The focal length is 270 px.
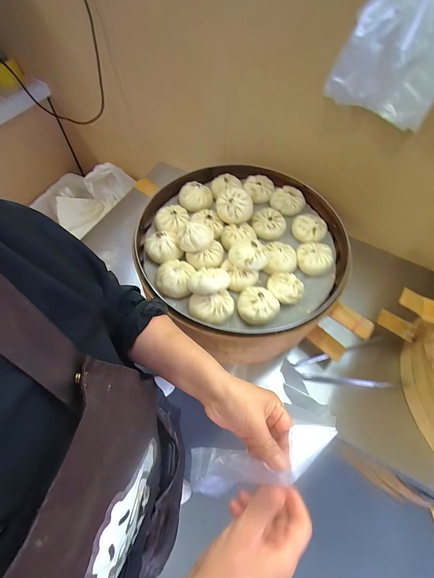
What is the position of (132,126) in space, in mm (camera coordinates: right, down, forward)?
(-303, -583, 984)

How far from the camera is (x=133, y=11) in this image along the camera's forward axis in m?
0.534

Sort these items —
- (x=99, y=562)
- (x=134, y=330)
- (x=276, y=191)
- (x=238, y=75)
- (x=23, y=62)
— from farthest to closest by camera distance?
(x=23, y=62)
(x=276, y=191)
(x=238, y=75)
(x=134, y=330)
(x=99, y=562)

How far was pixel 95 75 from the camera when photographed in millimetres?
817

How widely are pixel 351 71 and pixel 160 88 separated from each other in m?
0.494

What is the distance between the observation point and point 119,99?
87.9 centimetres

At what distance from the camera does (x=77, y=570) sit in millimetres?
195

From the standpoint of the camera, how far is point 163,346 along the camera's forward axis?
36.0 centimetres

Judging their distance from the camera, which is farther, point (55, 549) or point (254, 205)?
point (254, 205)

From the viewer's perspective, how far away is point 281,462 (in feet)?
0.986

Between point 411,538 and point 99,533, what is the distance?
1.933 meters

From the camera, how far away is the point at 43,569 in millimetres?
170

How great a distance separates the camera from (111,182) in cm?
112.4

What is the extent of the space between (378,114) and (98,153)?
105.0 centimetres

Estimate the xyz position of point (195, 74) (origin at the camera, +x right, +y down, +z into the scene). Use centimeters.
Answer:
(-5.0, -49.1, 62.6)

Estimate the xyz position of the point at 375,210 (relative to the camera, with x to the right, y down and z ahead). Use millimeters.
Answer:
(475, -234, 821)

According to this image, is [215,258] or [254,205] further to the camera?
[254,205]

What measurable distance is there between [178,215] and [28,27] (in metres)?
0.775

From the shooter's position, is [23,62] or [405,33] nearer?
[405,33]

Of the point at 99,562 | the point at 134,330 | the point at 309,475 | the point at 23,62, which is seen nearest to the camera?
the point at 99,562

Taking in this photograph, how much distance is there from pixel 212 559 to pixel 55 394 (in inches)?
8.17

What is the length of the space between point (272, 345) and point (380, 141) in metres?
0.547

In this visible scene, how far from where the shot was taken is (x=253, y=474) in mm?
311
